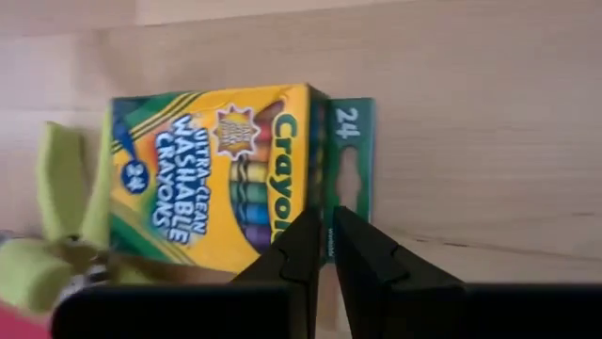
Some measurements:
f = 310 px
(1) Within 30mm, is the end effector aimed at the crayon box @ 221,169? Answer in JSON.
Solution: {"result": false}
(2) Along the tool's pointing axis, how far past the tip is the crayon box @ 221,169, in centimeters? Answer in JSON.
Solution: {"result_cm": 1.5}
